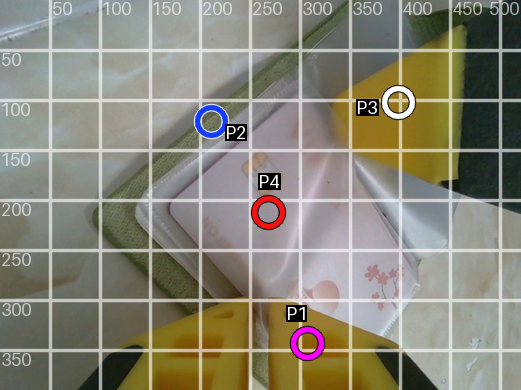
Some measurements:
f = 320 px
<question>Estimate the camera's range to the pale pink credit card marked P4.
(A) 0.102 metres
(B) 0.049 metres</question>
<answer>A</answer>
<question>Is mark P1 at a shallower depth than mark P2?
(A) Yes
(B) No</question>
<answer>A</answer>
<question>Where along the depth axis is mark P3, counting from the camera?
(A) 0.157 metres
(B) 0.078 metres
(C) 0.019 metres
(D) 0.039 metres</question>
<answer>B</answer>
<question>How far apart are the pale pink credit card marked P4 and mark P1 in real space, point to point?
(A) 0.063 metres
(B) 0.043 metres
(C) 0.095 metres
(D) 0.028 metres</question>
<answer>B</answer>
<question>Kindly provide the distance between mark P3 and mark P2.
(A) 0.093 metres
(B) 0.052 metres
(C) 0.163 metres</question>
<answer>B</answer>
